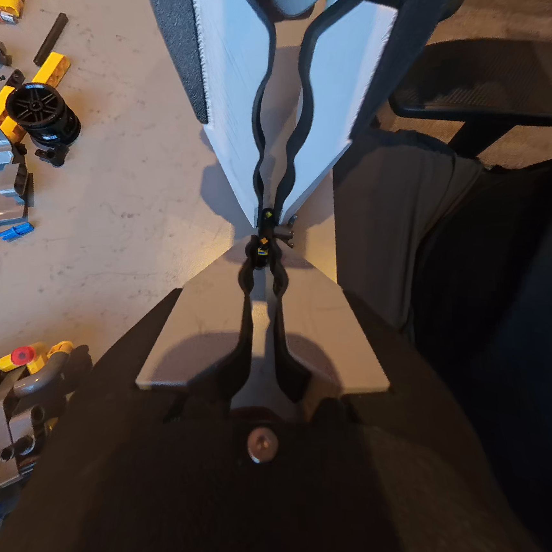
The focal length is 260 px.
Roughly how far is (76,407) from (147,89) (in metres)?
0.208

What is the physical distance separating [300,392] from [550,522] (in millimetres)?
236

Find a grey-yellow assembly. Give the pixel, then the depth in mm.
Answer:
(23, 407), 107 mm

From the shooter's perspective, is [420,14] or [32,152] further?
[32,152]

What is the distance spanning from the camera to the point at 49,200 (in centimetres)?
15.3

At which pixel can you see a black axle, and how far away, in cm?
(50, 38), 16.9 cm

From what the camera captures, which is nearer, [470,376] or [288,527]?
[288,527]

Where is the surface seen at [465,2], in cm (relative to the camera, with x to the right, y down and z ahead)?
(91.2, -132.9, 123.2)

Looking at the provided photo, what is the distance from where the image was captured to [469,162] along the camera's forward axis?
310 mm

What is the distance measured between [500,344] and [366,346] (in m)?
0.171

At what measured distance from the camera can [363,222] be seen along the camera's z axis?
0.903 feet

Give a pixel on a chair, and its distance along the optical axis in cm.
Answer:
(490, 90), 26.3 cm

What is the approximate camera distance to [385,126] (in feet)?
3.293

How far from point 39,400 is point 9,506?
0.120 feet

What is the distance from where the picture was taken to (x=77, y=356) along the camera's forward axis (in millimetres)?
141

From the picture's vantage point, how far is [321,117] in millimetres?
102

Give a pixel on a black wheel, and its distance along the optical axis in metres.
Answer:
[42, 113], 0.144 metres

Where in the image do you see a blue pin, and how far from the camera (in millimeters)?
(15,232), 143 millimeters

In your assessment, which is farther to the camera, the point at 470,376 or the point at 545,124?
the point at 545,124

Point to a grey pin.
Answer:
[285, 233]

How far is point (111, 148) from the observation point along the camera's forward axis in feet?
0.541

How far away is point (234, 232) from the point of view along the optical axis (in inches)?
6.56

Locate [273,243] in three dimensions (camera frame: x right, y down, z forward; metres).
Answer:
(-0.002, -0.016, 0.124)
